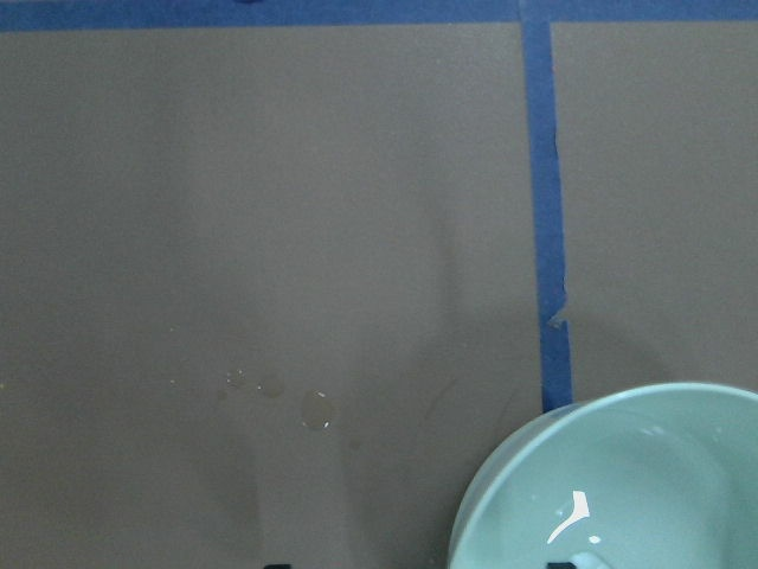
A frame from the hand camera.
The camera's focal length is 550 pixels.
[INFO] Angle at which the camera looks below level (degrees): 86°
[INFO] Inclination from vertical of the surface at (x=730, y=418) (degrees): 21°
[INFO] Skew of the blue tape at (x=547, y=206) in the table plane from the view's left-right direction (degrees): 87°
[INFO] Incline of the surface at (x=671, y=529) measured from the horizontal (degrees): 7°
